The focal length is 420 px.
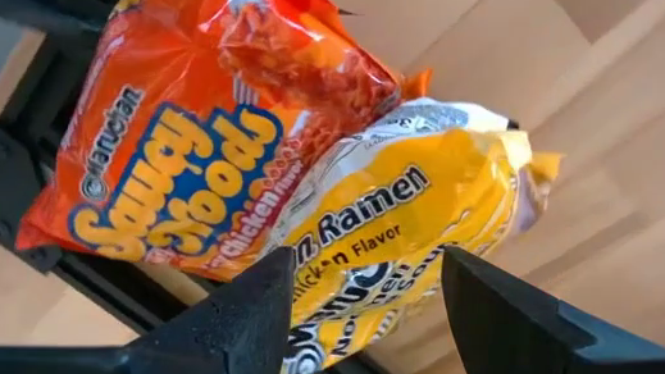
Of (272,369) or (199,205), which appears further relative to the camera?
(199,205)

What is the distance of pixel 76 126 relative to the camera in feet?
0.477

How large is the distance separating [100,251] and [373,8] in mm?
147

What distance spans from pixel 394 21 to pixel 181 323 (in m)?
0.145

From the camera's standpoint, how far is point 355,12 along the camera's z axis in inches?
6.62

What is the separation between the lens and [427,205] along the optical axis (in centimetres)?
11.9

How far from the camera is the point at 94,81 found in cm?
13.9

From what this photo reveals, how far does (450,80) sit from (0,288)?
26.4cm

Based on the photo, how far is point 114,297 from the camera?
8.61 inches

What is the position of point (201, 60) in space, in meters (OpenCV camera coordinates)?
(-0.042, -0.041, 0.133)

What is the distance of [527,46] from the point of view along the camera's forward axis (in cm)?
17.0

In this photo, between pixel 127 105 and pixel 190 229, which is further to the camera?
pixel 190 229

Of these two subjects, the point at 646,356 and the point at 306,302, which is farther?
the point at 306,302

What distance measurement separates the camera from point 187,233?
0.539 feet

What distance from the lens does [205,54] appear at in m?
0.132

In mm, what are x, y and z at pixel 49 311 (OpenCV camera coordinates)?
(-162, 71, 232)

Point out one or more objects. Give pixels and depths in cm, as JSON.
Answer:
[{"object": "yellow packet", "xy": [413, 232], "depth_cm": 12.1}]

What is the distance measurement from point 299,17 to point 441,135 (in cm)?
6.0
